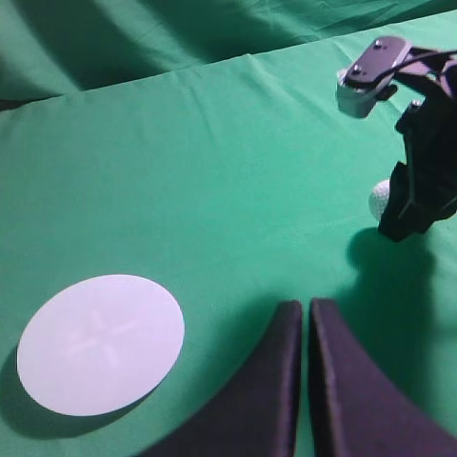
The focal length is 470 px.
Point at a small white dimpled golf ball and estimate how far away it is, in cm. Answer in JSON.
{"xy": [380, 194], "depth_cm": 41.0}
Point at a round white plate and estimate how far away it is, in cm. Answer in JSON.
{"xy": [99, 347], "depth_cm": 35.7}
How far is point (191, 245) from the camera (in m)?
0.43
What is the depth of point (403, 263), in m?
0.41
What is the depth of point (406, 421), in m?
0.07
